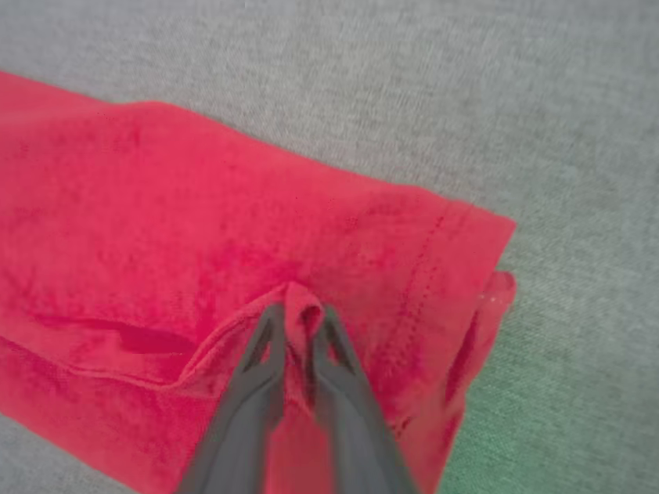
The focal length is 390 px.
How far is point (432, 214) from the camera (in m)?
0.104
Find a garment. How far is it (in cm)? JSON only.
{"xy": [60, 234], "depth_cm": 13.8}
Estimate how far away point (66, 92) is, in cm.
15.5
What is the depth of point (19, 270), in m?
0.139
